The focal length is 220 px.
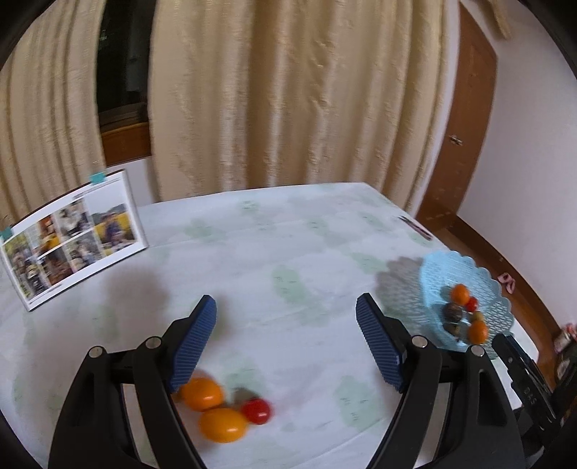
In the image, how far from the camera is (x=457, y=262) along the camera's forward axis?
0.318m

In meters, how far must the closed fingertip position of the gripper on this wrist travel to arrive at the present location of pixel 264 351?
0.141

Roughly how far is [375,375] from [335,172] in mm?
817

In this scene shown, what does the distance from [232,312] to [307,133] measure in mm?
610

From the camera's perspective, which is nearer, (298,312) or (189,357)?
(189,357)

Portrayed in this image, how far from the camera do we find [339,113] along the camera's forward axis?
0.732 m

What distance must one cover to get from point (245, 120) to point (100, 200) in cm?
51.8

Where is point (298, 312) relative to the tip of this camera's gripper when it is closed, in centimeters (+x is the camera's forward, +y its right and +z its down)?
(14.8, 1.6, 6.3)

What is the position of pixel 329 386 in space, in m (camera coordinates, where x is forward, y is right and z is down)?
(0.200, 0.047, 0.163)

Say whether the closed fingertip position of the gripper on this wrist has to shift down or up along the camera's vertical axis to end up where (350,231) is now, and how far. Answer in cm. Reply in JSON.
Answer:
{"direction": "up", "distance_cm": 4.9}

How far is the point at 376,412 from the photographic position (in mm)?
171

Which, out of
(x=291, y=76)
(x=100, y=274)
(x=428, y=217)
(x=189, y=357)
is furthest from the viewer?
(x=428, y=217)

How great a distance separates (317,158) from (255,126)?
0.226m

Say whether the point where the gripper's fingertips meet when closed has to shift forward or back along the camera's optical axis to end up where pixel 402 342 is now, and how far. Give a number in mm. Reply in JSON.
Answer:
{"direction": "back", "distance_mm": 57}

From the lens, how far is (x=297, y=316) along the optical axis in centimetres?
27.3

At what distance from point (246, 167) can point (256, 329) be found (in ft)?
1.996

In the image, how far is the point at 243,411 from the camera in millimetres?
157

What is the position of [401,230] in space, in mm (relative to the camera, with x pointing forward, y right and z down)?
(461, 266, -18)

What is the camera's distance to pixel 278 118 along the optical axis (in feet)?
1.829

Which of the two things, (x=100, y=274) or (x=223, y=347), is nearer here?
(x=223, y=347)

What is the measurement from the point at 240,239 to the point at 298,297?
151 mm

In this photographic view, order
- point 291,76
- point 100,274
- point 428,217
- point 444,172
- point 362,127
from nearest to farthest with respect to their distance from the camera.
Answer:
point 100,274 < point 291,76 < point 362,127 < point 444,172 < point 428,217

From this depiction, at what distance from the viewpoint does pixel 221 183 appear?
0.613 m

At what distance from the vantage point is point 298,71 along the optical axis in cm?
56.0

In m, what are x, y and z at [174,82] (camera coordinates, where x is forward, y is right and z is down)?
(0.436, -0.304, -0.422)

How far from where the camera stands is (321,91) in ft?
1.839

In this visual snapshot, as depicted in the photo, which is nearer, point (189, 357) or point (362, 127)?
point (189, 357)
